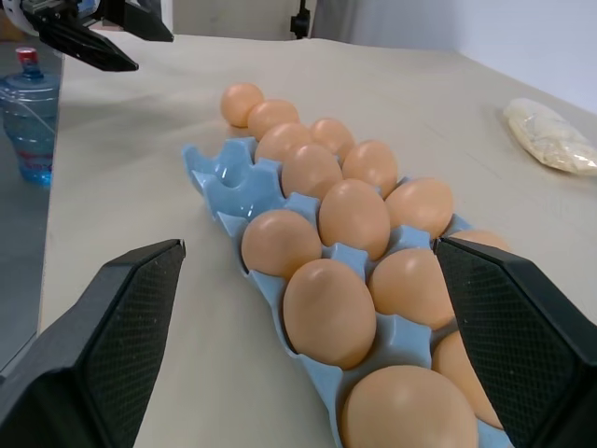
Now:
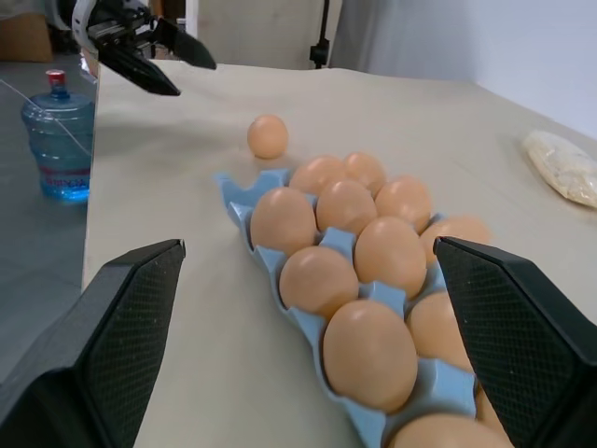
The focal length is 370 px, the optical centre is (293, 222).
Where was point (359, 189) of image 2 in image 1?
[325, 155]
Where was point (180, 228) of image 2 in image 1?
[146, 201]
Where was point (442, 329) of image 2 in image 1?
[402, 287]
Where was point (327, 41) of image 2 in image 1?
[308, 11]
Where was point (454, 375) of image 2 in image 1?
[412, 328]
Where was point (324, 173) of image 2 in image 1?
[291, 139]
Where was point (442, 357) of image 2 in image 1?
[402, 312]
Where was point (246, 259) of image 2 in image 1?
[209, 226]
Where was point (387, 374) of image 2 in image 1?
[344, 331]
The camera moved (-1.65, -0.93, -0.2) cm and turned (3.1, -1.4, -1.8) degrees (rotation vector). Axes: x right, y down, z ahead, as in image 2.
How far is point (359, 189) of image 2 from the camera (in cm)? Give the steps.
In image 1: (325, 155)
Lens distortion: small
With the camera's turn undone = (325, 155) rotated by (-3.1, 1.4, 1.8) degrees = (336, 177)
Shift in x = 336 − 359 = -23 px
Pixels from centre = 336 − 293 = 43 px
Depth = (focal length × move right − pixels from centre × move ahead) ÷ shift = (370 × (-1.65) − 43 × (-0.2)) ÷ (-23) = (-610.5 − (-8.6)) ÷ (-23) = -601.9 ÷ (-23) = 26.2 cm
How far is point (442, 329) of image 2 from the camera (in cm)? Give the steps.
In image 1: (402, 287)
Lens distortion: small
With the camera's turn undone = (402, 287) rotated by (-3.1, 1.4, 1.8) degrees = (411, 312)
Shift in x = 411 − 442 = -31 px
Pixels from centre = 411 − 293 = 118 px
Depth = (focal length × move right − pixels from centre × move ahead) ÷ shift = (370 × (-1.65) − 118 × (-0.2)) ÷ (-31) = (-610.5 − (-23.6)) ÷ (-31) = -586.9 ÷ (-31) = 18.9 cm
